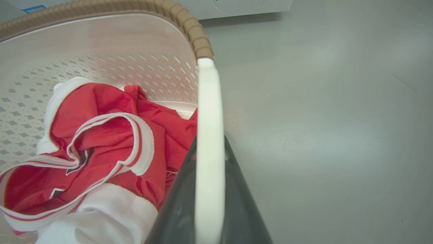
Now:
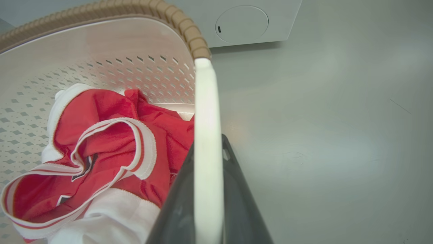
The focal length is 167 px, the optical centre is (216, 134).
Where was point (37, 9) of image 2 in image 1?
out of view
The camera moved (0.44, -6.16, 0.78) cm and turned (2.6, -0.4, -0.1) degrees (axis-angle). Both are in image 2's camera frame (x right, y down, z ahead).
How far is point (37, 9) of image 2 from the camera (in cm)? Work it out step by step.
In image 1: out of view, so can't triangulate
Estimated depth ≈ 31.2 cm
